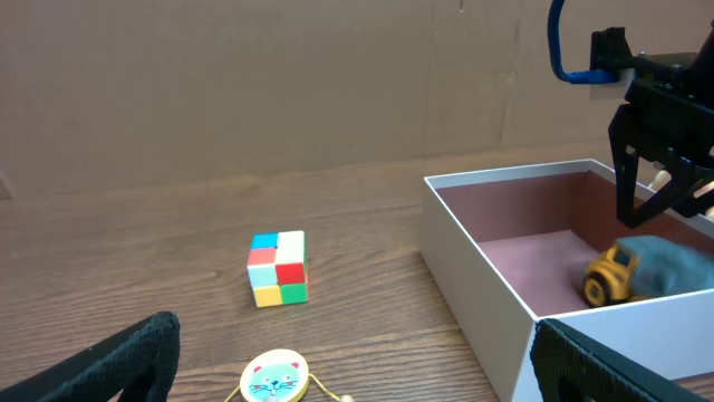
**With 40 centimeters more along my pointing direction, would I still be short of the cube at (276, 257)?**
No.

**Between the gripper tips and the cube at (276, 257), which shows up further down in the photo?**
The gripper tips.

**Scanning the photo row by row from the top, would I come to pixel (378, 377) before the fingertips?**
No.

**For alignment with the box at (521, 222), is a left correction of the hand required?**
No.

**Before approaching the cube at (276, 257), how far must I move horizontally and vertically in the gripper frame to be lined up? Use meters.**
left: 0.072, down: 0.113

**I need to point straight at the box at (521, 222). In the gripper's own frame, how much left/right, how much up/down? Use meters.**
right: 0.186, down: 0.129

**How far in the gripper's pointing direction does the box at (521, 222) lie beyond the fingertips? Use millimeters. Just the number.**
289

